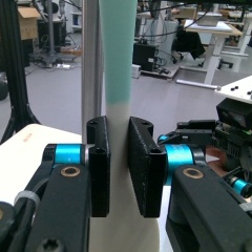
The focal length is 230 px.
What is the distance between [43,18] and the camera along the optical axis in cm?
335.2

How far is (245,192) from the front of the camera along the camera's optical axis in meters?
0.250

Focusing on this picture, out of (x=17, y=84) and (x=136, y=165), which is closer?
(x=136, y=165)

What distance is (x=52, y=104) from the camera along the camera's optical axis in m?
2.245

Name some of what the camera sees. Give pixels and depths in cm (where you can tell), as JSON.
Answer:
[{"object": "spatula", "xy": [117, 63], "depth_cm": 8.8}, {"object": "pole", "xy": [90, 63]}]

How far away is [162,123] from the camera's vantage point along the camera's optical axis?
212.8cm

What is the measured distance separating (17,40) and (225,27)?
2.622 metres

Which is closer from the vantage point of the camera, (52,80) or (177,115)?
(177,115)

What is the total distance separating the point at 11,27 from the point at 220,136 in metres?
1.175

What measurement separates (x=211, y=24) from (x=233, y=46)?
5.991 feet

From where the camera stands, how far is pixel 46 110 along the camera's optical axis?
6.933 ft

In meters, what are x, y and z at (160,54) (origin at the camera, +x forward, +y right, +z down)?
(3.355, 0.475, -1.030)

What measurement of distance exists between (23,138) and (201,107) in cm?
223.2

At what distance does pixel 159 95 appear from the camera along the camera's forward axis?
271.6cm

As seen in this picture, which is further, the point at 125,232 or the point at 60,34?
the point at 60,34

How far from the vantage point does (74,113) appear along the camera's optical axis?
2.129 metres

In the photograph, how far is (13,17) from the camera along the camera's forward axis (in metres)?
1.089

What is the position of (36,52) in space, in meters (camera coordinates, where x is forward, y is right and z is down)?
(3.403, -1.402, -1.142)
